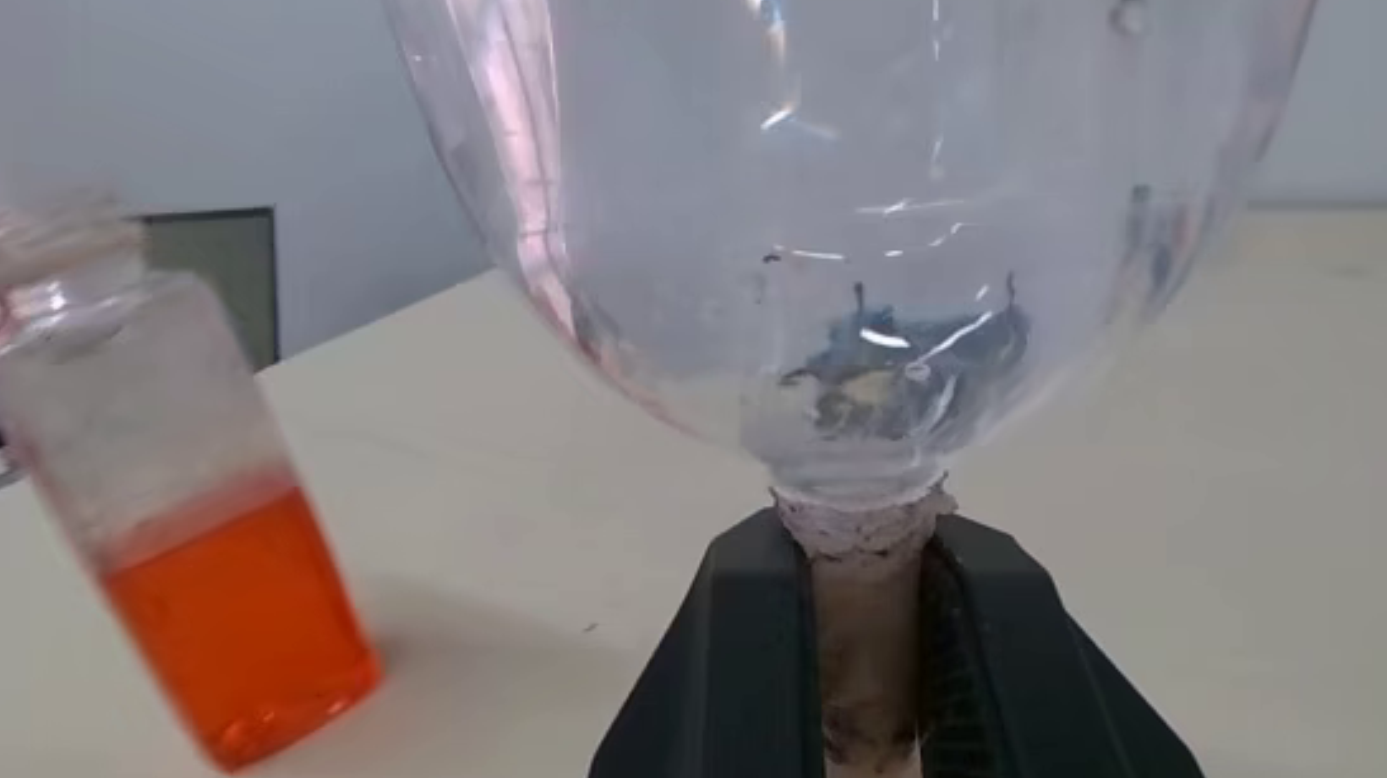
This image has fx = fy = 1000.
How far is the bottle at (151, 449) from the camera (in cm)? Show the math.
Physical size ~ 16.3 cm
Endpoints: (34, 214), (295, 738)
Apparent size = sqrt((295 - 34)**2 + (738 - 214)**2) = 585 px
Distance = focal length * physical size / apparent size = 1000 * 16.3 / 585 = 27.9 cm
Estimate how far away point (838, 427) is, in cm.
7.8
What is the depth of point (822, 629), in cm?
8.6
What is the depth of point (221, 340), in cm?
28.9
